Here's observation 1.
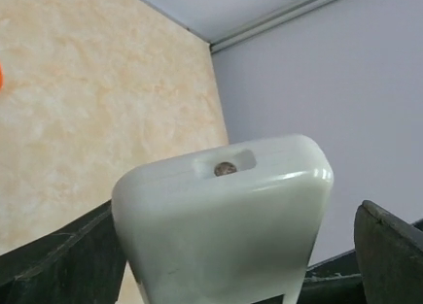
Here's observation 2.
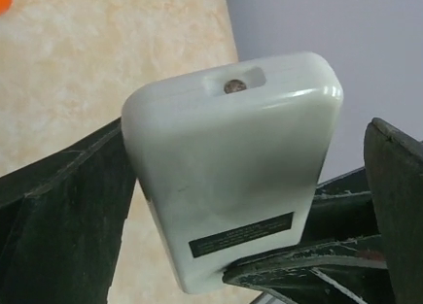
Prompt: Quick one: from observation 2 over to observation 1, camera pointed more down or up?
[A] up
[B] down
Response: A

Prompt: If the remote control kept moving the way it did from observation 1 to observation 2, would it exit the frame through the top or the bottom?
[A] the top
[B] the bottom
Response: A

